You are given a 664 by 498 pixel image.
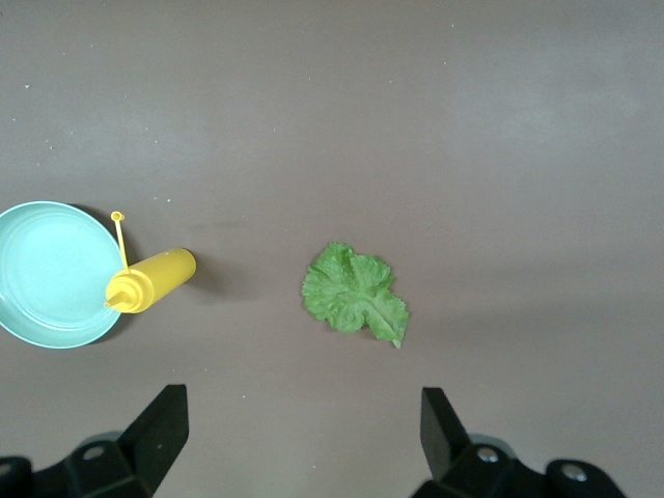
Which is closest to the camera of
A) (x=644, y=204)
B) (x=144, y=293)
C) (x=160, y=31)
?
(x=144, y=293)

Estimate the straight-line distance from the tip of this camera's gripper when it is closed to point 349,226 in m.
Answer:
0.387

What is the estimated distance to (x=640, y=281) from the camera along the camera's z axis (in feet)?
1.811

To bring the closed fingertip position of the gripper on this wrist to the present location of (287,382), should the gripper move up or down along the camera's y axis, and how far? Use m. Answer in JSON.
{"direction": "down", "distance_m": 0.129}

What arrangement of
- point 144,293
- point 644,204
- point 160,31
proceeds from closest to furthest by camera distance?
point 144,293 → point 160,31 → point 644,204

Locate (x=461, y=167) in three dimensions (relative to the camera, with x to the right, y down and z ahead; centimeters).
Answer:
(16.6, -10.9, 52.6)

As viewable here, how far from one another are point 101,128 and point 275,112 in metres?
0.227

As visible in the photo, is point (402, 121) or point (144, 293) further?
point (402, 121)

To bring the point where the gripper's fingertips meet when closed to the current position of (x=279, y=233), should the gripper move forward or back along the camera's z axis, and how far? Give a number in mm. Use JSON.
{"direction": "forward", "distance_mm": 376}

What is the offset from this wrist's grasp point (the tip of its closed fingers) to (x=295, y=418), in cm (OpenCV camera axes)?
(-4.7, 18.5, 42.0)

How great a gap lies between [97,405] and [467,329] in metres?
0.544

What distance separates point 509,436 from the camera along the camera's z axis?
0.590 metres

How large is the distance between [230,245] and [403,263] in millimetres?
234

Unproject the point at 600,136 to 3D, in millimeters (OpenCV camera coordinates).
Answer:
(348, -150, 521)

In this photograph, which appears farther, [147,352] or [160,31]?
[147,352]

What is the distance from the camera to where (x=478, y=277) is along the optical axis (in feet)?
1.805

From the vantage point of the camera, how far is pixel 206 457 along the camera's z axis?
1.946 feet

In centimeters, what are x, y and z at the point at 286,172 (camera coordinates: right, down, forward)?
(-6.2, -10.2, 52.6)

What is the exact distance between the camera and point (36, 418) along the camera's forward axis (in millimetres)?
580

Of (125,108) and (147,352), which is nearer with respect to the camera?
(125,108)

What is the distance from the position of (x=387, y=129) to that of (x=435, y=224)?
0.140 m

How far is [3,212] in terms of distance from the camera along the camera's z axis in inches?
20.95

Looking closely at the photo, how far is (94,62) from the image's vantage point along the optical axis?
50.2cm

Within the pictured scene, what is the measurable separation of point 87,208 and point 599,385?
0.758 metres

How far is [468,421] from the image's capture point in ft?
1.920

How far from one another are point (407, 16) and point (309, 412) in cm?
54.9

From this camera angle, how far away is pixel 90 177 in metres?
0.525
